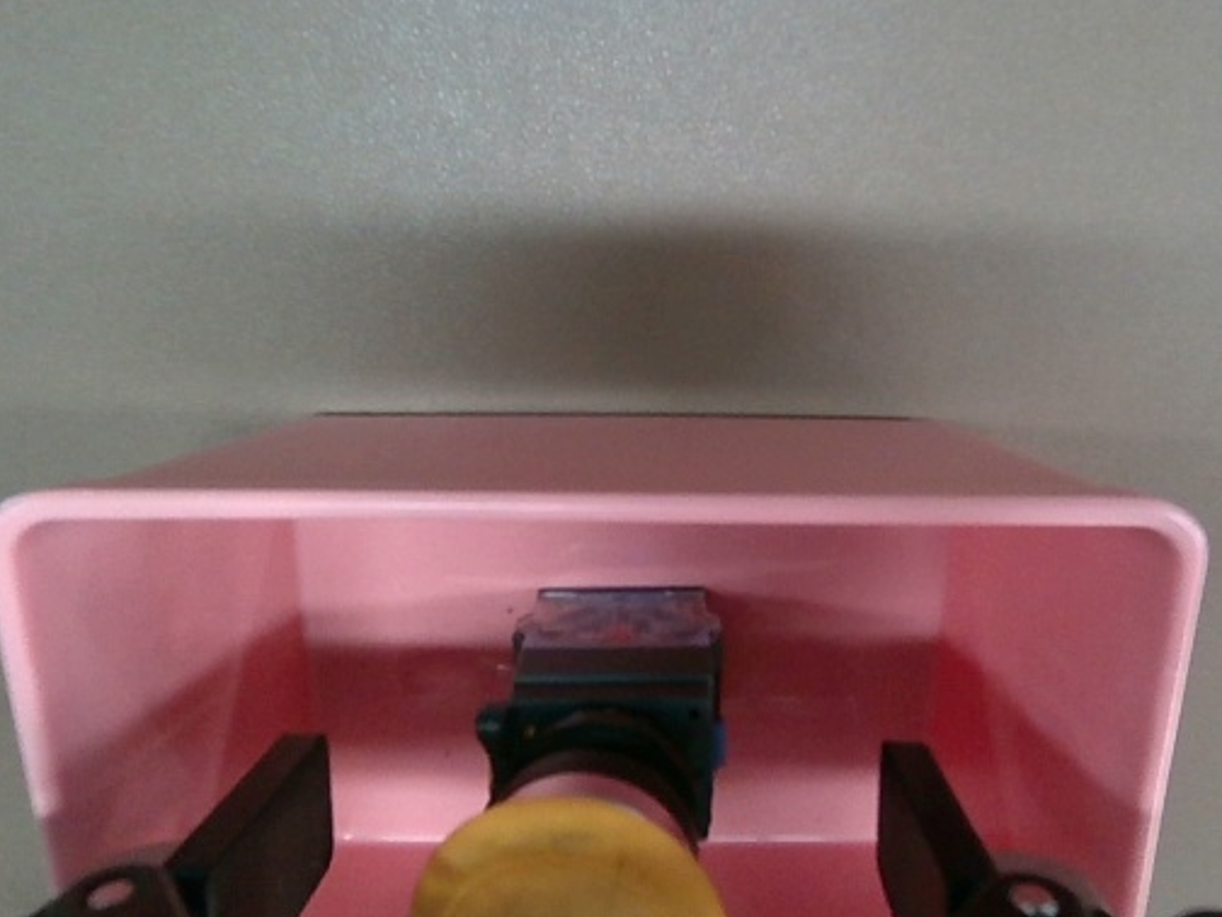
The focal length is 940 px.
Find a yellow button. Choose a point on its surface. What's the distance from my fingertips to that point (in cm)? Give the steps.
Where the fingertips would meet: at (613, 765), depth ≈ 16.4 cm
Yellow button: at (573, 915), depth ≈ 10.7 cm
Ahead = object depth − fingertip depth = 10.7 − 16.4 = -5.7 cm
Right of the fingertips ≈ -0.1 cm
Down from the fingertips ≈ -0.4 cm
Total distance = √(ahead² + right² + down²) = √((-5.7)² + (-0.1)² + (-0.4)²) = 5.7 cm
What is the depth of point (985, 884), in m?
0.11
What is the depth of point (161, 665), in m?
0.14
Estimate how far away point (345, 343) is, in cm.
17.1
